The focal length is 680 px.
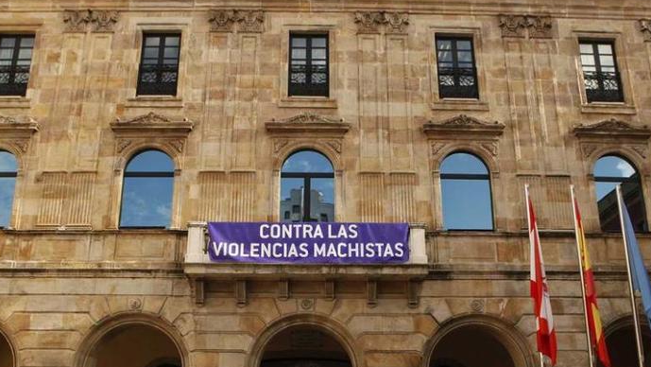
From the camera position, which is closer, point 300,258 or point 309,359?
point 300,258

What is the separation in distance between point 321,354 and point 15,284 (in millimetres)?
9311

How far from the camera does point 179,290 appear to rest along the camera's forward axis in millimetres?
18505

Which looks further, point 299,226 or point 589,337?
point 299,226

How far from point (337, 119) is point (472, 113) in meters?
4.14

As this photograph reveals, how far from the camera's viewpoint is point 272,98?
20.7 metres

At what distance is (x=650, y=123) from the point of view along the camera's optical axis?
20973 millimetres

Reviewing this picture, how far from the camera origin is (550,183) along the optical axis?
2006 centimetres

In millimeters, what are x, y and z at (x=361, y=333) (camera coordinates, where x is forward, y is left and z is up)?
(18293, -962, -4017)

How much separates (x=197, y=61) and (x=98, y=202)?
17.5 ft

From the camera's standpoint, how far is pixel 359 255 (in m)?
18.1

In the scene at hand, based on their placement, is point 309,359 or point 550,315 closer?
point 550,315

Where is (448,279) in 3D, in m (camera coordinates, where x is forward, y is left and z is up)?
(18.87, -3.38, -2.64)

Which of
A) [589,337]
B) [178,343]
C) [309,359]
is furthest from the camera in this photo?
[309,359]

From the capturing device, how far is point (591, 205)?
65.4 ft

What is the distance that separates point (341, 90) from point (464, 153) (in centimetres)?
417

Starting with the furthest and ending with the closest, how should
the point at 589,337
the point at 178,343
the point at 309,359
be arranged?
the point at 309,359, the point at 178,343, the point at 589,337

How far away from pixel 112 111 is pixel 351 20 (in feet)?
26.1

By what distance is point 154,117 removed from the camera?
796 inches

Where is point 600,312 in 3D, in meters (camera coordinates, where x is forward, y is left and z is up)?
(18.86, -7.53, -3.54)

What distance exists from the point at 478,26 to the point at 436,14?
1.37m

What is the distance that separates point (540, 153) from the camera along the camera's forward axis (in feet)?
66.8

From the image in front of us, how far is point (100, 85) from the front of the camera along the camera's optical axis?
20.8m
